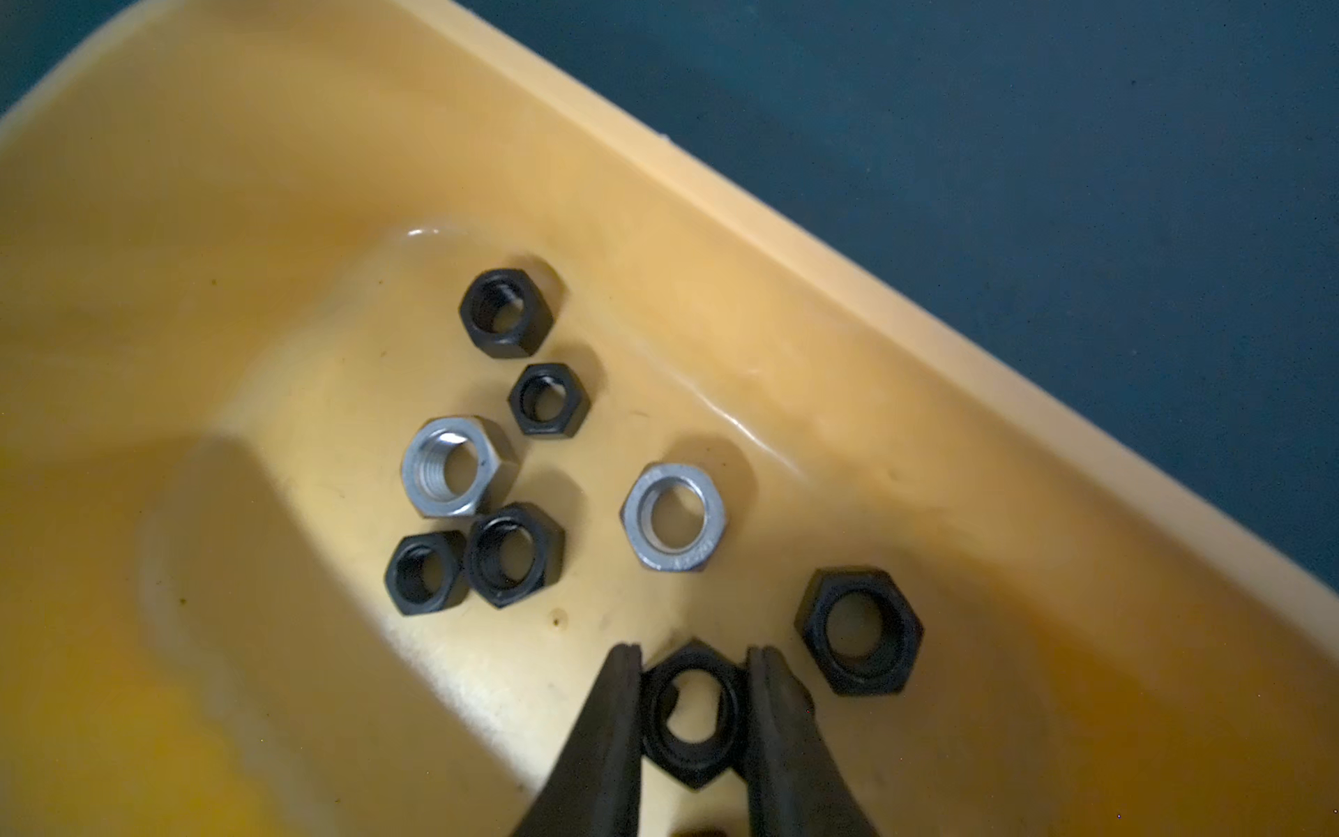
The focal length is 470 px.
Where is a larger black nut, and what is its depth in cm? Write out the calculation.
Position in the image: (504, 289)
Opposite edges: (469, 334), (542, 295)
Apparent size = √((542 − 469)² + (334 − 295)²) = 83 px
Physical size ≈ 2.2 cm
Depth = focal length × physical size / apparent size = 470 × 2.2 / 83 = 12.5 cm
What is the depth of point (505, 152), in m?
0.102
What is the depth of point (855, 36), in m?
0.160
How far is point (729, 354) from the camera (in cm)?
10.8
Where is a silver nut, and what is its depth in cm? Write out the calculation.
Position in the image: (443, 434)
Opposite edges: (402, 470), (517, 461)
Apparent size = √((517 − 402)² + (470 − 461)²) = 115 px
Physical size ≈ 2.8 cm
Depth = focal length × physical size / apparent size = 470 × 2.8 / 115 = 11.4 cm
